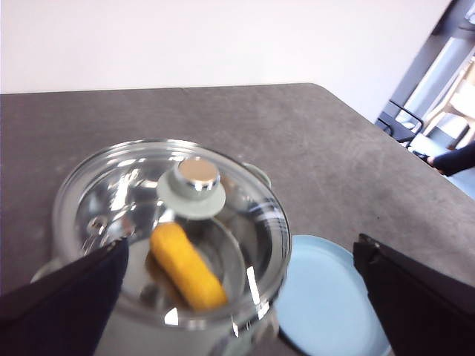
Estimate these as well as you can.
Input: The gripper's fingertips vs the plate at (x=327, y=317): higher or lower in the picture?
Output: higher
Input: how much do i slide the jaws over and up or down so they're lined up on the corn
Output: left 0.080 metres; down 0.145 metres
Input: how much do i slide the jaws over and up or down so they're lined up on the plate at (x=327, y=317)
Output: right 0.117 metres; down 0.274 metres
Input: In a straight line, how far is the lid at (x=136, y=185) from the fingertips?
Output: about 0.302 metres
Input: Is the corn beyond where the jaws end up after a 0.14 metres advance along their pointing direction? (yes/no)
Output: yes
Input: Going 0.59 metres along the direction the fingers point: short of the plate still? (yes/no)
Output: no
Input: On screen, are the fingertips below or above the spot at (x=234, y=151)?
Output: below
